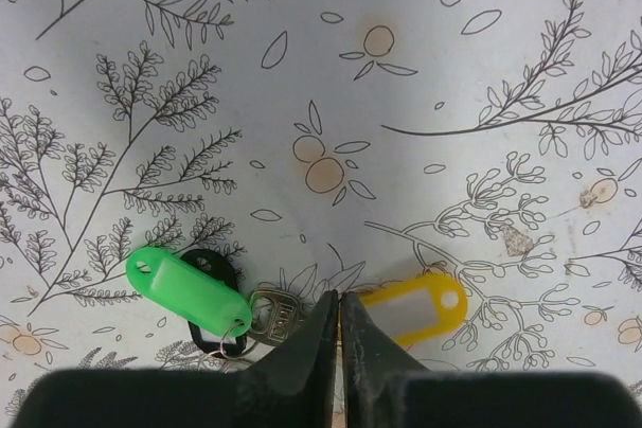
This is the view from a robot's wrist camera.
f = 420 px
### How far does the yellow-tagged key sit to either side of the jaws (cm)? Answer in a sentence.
Measured left/right from the fingertips, the yellow-tagged key sits 2.8 cm right.

